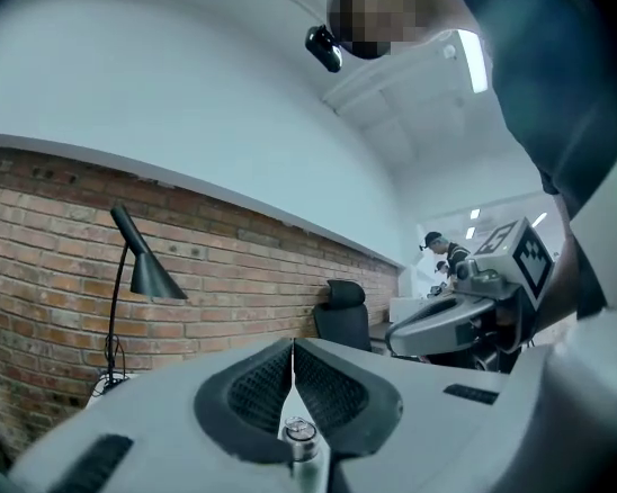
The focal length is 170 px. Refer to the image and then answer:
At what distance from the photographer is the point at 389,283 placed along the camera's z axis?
202.7 cm

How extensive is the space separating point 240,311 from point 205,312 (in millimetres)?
151

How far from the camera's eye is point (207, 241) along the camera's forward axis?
2.020ft

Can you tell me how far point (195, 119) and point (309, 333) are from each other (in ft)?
3.913

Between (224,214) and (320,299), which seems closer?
(224,214)

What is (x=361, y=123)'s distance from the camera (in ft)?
6.129

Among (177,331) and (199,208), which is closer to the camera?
(177,331)

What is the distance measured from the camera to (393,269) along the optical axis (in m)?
2.235

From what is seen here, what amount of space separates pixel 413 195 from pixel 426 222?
0.463 metres

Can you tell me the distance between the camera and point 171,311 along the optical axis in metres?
0.464

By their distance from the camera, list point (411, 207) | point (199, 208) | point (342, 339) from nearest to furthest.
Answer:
point (199, 208) < point (342, 339) < point (411, 207)

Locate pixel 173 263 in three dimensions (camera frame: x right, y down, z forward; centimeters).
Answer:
(-48.5, 5.8, 50.5)

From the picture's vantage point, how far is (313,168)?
99.3 cm

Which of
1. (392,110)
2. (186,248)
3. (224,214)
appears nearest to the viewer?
(186,248)

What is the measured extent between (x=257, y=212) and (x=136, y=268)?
0.589 metres

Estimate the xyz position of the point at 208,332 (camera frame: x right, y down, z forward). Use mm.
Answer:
(-382, 334, 543)

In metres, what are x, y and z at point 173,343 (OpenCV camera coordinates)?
(-0.473, 0.345, 0.440)

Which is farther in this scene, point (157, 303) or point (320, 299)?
point (320, 299)

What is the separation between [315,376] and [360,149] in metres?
2.068

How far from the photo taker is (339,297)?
0.986 m

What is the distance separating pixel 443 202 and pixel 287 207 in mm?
2623

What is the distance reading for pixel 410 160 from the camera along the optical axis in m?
2.421

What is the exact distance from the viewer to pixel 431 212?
229.5 cm
